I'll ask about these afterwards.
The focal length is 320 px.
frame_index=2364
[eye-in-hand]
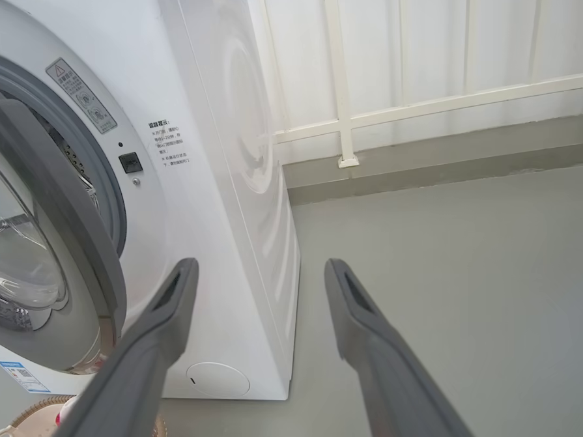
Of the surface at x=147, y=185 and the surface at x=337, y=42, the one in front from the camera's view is the surface at x=147, y=185.
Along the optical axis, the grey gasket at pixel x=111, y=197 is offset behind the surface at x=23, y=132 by 17 centimeters.
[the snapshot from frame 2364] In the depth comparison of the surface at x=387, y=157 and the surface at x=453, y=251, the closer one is the surface at x=453, y=251.
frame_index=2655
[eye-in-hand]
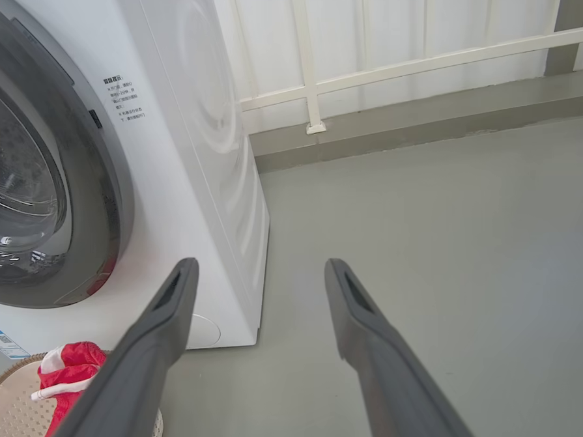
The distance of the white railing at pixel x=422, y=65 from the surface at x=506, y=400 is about 106 centimeters.
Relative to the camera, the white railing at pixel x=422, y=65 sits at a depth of 117 centimeters.
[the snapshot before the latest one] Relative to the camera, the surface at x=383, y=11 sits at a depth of 104 centimeters.
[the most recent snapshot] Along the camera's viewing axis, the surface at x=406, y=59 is 119 centimeters out.
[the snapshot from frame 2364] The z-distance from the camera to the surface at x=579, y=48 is 108 centimeters.
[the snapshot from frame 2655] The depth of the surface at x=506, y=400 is 48 centimeters.
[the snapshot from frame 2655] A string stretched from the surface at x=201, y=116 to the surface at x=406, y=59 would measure 100 centimeters.
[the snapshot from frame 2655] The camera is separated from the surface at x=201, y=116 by 46 centimeters.
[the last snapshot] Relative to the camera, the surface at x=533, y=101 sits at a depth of 112 centimeters.
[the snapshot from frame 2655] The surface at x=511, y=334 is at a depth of 56 centimeters.
